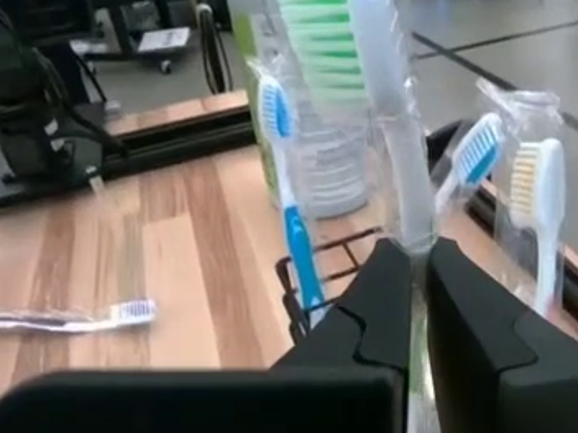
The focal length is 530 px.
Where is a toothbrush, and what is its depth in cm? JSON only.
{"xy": [537, 174], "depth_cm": 18.0}
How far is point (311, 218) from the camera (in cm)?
47.2
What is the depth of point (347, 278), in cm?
40.5
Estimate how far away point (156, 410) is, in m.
0.034
